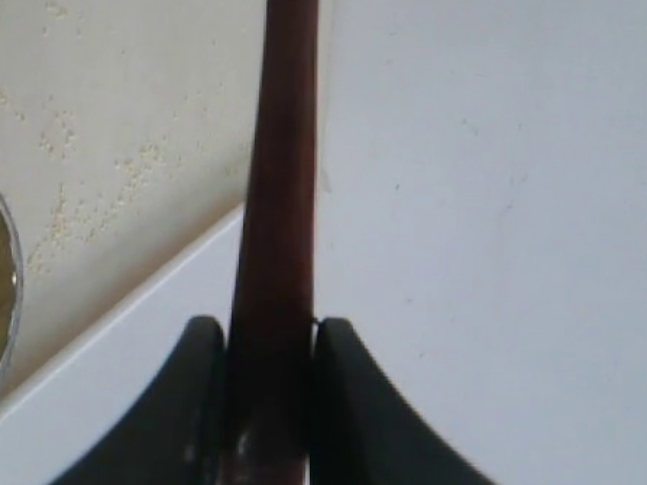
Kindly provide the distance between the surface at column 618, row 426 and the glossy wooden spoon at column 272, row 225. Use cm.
approx 50.1 cm

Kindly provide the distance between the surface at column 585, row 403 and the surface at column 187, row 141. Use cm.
approx 35.3 cm

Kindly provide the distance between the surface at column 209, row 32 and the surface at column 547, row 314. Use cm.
approx 31.9 cm

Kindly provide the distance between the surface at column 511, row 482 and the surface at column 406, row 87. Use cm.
approx 33.4 cm

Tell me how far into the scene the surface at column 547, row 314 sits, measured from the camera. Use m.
Estimated at 0.535 m.

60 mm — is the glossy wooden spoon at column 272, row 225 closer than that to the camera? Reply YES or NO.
NO.

